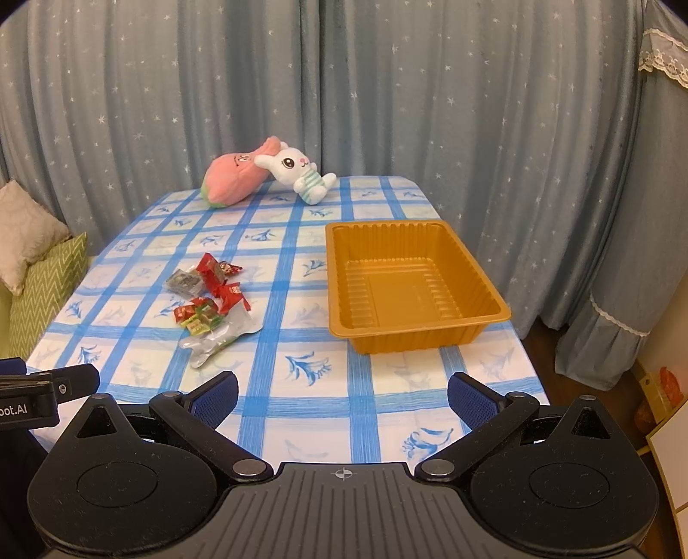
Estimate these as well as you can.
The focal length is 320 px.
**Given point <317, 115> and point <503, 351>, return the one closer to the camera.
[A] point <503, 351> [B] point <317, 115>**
A

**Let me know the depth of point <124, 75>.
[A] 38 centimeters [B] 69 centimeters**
B

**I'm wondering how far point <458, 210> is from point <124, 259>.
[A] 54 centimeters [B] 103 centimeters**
B

